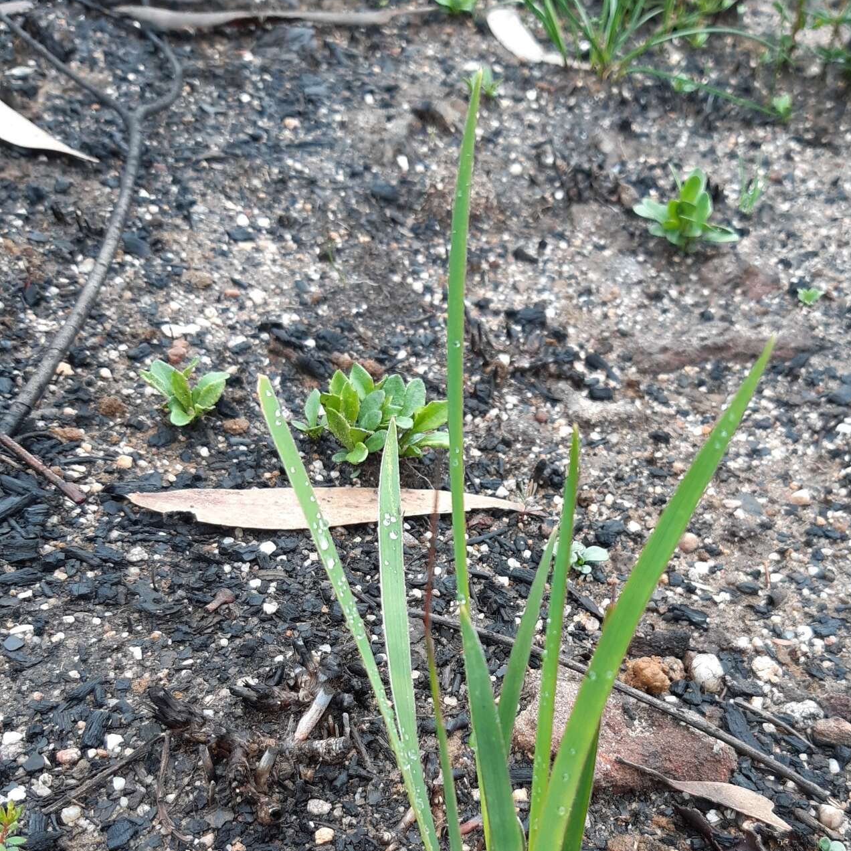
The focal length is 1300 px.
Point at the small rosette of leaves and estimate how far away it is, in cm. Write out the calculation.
Pixel: (374, 415)
Opposite edges: (303, 409), (444, 421)
Span in pixels = sqrt((444 - 303)^2 + (421 - 409)^2) = 142 px
Actual span: about 5.2 cm
Distance from the camera = focal length * actual span / span in pixels = 1300 * 5.2 / 142 = 47.6 cm
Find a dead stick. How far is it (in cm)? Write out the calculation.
Pixel: (668, 710)
Opposite edges: (432, 617), (829, 795)
Span in pixels = sqrt((829 - 432)^2 + (795 - 617)^2) = 435 px
Actual span: about 14.3 cm
Distance from the camera = focal length * actual span / span in pixels = 1300 * 14.3 / 435 = 42.7 cm
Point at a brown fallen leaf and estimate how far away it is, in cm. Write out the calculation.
Pixel: (288, 506)
Opposite edges: (134, 503), (521, 506)
Span in pixels = sqrt((521 - 134)^2 + (506 - 503)^2) = 387 px
Actual span: about 13.8 cm
Distance from the camera = focal length * actual span / span in pixels = 1300 * 13.8 / 387 = 46.4 cm
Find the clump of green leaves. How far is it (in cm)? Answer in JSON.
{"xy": [559, 774], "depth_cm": 28.3}
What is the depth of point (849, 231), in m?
0.662
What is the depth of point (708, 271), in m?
0.623
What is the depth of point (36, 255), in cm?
51.7
